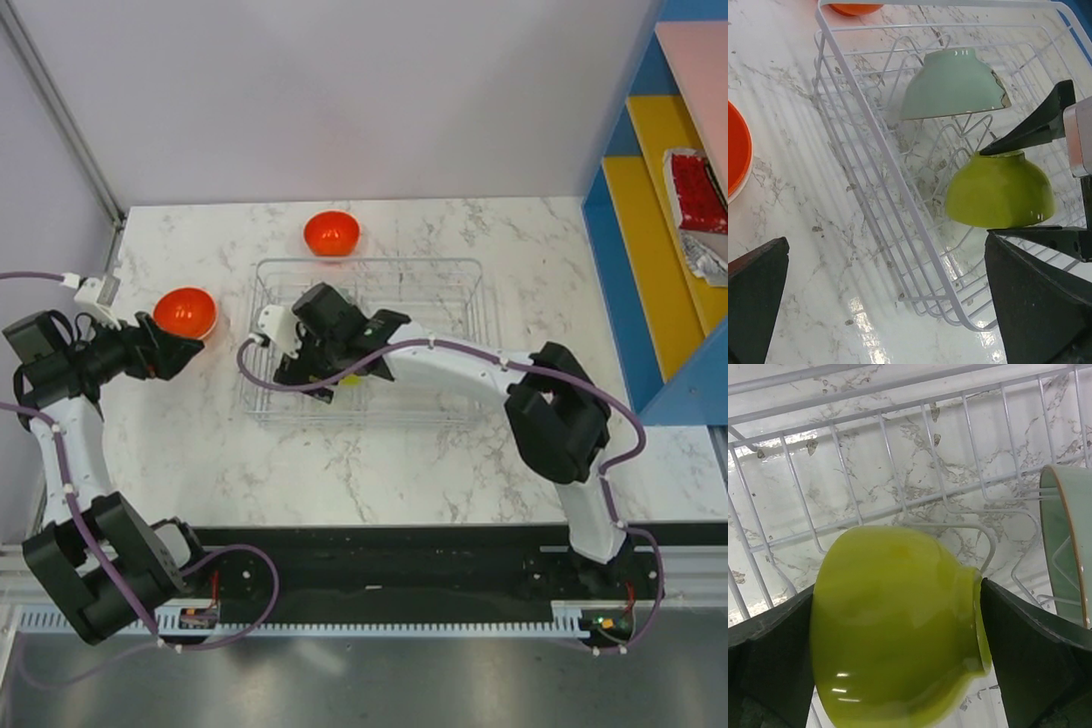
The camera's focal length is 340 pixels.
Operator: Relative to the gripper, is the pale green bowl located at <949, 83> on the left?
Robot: No.
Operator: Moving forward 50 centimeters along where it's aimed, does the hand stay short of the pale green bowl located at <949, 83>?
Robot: No.
